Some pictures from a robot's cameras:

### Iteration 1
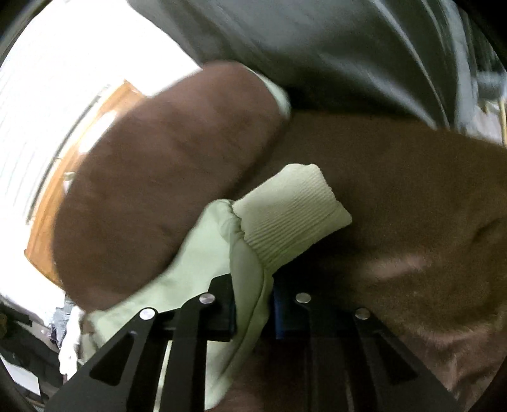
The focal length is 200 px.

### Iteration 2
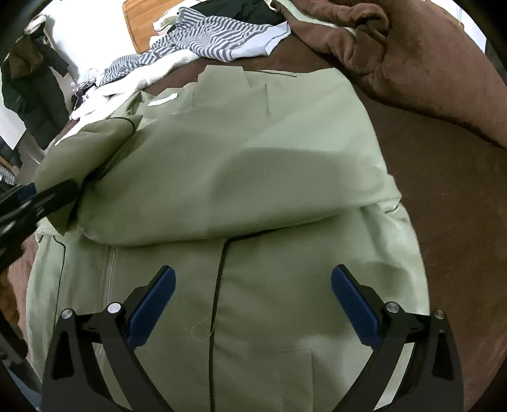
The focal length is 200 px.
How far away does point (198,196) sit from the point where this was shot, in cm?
14.8 cm.

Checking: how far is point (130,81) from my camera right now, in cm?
38.8 cm.

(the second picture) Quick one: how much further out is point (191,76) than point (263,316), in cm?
22.9 cm.

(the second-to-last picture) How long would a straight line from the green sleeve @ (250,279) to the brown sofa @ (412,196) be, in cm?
14.4 cm.

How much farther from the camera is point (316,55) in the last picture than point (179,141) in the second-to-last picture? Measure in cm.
12.1 cm.

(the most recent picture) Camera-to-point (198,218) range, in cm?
14.4 cm.

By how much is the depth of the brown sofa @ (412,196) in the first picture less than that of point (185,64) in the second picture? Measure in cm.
28.0 cm.

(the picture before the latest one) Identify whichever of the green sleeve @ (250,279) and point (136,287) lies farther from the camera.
Point (136,287).

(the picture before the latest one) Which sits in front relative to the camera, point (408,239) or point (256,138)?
Point (408,239).

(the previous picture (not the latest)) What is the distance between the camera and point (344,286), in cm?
11.8 cm.

